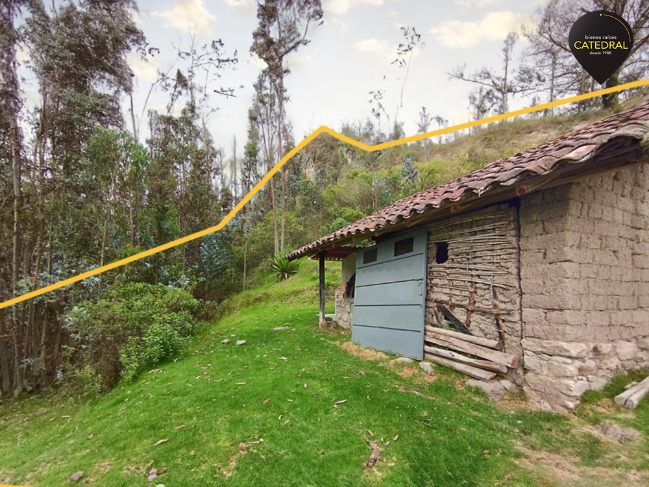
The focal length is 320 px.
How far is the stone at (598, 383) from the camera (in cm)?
328.9
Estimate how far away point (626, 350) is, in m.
3.719
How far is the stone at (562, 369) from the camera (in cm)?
314.6
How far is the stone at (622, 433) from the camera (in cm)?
279.3
